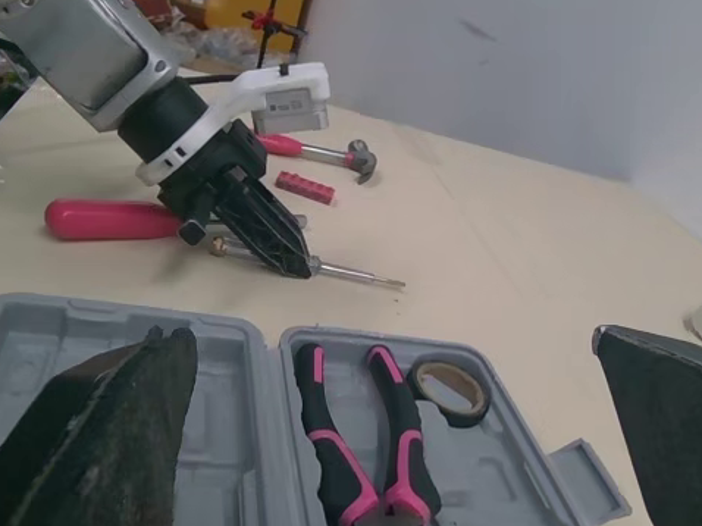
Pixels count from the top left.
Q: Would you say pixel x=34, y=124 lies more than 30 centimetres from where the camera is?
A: Yes
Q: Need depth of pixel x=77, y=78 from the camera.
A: 29.9 centimetres
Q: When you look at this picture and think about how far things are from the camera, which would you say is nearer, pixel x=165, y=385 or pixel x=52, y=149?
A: Pixel x=165, y=385
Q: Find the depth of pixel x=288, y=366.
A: 26.5 centimetres
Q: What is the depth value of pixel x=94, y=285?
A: 30.3 centimetres
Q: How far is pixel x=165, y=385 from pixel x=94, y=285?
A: 24.5 centimetres
